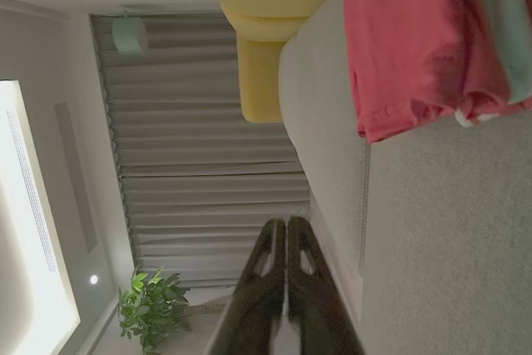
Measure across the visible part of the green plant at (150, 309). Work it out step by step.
Real size ~ 71.8 cm
Opposite edges: (121, 334), (180, 286)
Size in the image = sqrt((180 - 121)**2 + (334 - 286)**2) = 76 px
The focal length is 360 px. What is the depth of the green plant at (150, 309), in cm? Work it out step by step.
Distance = focal length * real size / size in the image = 360 * 71.8 / 76 = 340.1 cm
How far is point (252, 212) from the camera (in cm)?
402.9
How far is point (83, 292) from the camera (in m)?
3.569
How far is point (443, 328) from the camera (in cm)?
22.7
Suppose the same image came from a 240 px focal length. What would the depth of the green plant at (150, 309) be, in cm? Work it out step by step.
Distance = focal length * real size / size in the image = 240 * 71.8 / 76 = 226.7 cm
